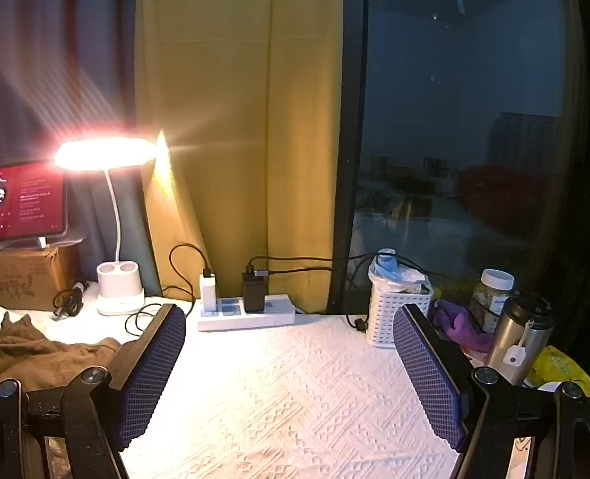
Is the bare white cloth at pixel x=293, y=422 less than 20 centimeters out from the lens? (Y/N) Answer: N
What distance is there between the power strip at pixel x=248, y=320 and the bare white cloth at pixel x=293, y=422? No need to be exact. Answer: 23 centimeters
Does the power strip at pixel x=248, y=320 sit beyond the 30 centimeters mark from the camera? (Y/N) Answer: Y
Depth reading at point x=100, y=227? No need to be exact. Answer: 58 centimeters
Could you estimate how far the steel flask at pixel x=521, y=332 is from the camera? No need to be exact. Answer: 34 centimeters
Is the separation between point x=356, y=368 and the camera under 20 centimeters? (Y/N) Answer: N
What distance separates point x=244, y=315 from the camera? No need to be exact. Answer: 58 centimeters
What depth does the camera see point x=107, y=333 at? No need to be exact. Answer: 51 centimeters
